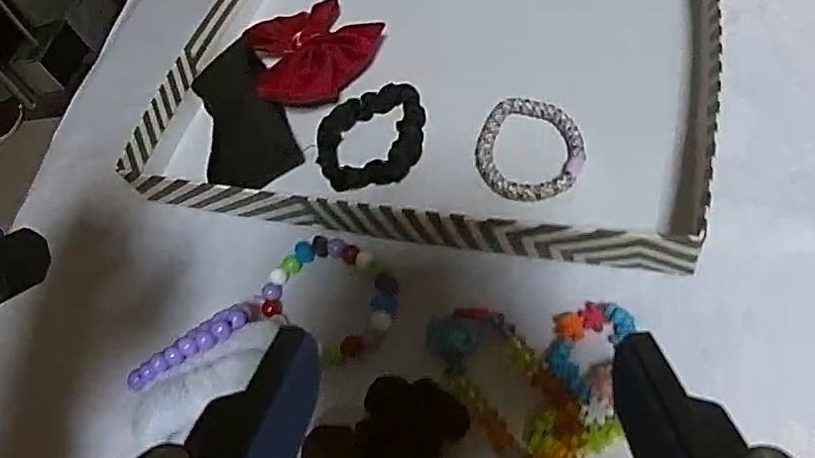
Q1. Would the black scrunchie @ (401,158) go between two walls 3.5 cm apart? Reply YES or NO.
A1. NO.

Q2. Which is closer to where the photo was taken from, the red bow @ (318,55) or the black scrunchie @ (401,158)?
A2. black scrunchie

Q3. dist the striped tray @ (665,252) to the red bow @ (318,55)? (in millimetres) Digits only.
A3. 229

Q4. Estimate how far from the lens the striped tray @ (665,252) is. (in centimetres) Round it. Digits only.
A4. 23

